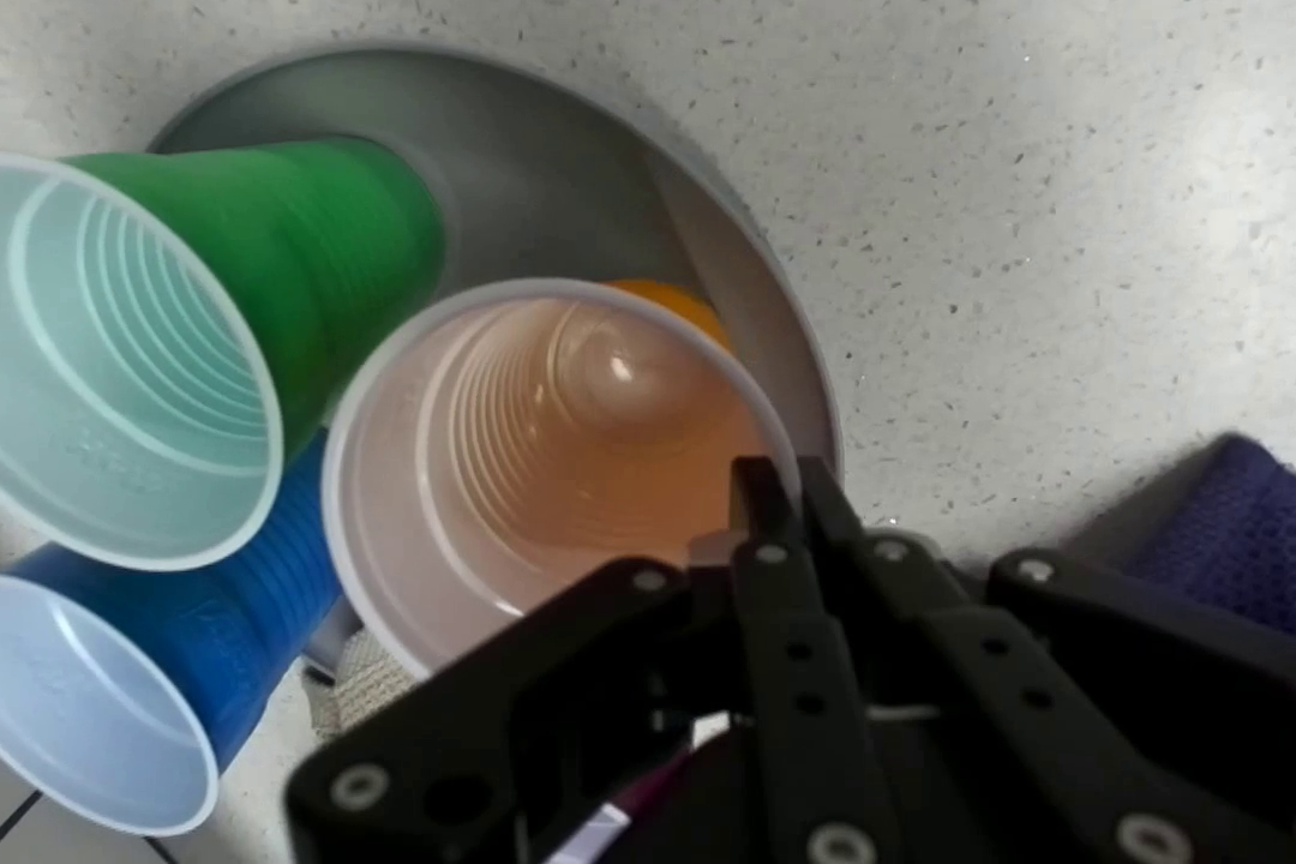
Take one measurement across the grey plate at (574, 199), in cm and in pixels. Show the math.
Real span ≈ 17.6 cm
Opposite edges: (248, 71), (807, 327)
Span in pixels = √((807 − 248)² + (327 − 71)²) = 615 px
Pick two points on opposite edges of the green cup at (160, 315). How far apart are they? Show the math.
Real span ≈ 8.9 cm
Opposite edges: (154, 155), (170, 568)
Span in pixels = √((170 − 154)² + (568 − 155)²) = 413 px
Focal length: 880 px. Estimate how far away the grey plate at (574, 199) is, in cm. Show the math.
Distance from the camera = focal length × real span / span in pixels = 880 × 17.6 / 615 = 25.2 cm
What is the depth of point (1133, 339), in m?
0.240
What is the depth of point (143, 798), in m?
0.261
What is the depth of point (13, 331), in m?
0.209
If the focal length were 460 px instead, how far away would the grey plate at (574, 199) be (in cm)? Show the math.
Distance from the camera = focal length × real span / span in pixels = 460 × 17.6 / 615 = 13.2 cm
